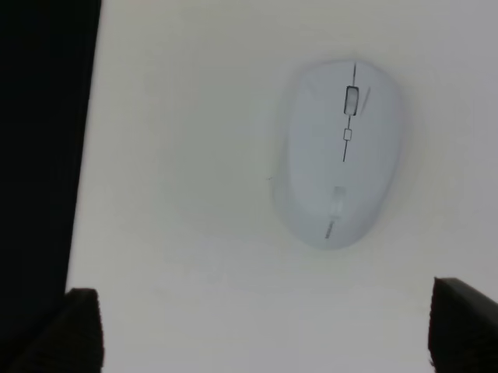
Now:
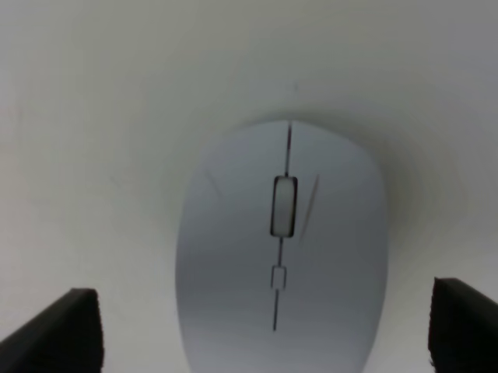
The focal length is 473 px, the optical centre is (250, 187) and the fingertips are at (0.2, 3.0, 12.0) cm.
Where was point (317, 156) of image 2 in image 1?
[368, 79]
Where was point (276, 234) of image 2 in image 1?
[347, 113]
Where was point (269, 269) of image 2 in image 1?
[342, 129]
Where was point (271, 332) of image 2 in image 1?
[340, 162]
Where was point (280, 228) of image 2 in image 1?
[349, 111]
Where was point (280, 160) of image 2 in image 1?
[350, 78]
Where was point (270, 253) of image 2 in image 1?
[343, 122]
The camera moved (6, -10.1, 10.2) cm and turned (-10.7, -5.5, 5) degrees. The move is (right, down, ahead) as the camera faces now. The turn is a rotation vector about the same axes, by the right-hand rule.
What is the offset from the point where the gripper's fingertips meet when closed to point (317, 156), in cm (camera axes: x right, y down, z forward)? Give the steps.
In image 1: (368, 79)
Lens distortion: small
Corrected for the turn = (368, 79) rotated by (10.7, 5.5, -5) degrees = (412, -37)
Disparity in y = -37 - 156 = -193 px
Pixels from centre = -37 - 187 = -224 px
Depth = (focal length × move down - pixels from centre × move ahead) / disparity = (473 × (-10.1) - (-224) × 10.2) / (-193) = (-4777.3 - (-2284.8)) / (-193) = -2492.5 / (-193) = 12.9 cm
Right of the camera = (x - centre x) × depth / focal length = (317 - 250) × 12.9 / 473 = 1.8 cm
Down from the camera = (y - centre y) × depth / focal length = (156 - 187) × 12.9 / 473 = -0.8 cm
Offset = (right, down, depth) - fingertips = (1.8, -0.8, 12.9) - (0.2, 3.0, 12.0) = (1.6, -3.8, 0.9) cm
Between the fingers? no
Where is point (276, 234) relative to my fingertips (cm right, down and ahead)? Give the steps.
In image 1: (347, 113)
Lens distortion: small
Corrected for the turn = (347, 113) rotated by (10.7, 5.5, -5) degrees = (390, 4)
Disparity in y = 4 - 234 = -230 px
Pixels from centre = 4 - 187 = -183 px
Depth = (focal length × move down - pixels from centre × move ahead) / disparity = (473 × (-10.1) - (-183) × 10.2) / (-230) = (-4777.3 - (-1866.6)) / (-230) = -2910.7 / (-230) = 12.7 cm
Right of the camera = (x - centre x) × depth / focal length = (276 - 250) × 12.7 / 473 = 0.7 cm
Down from the camera = (y - centre y) × depth / focal length = (234 - 187) × 12.7 / 473 = 1.3 cm
Offset = (right, down, depth) - fingertips = (0.7, 1.3, 12.7) - (0.2, 3.0, 12.0) = (0.5, -1.7, 0.7) cm
Between the fingers? maybe
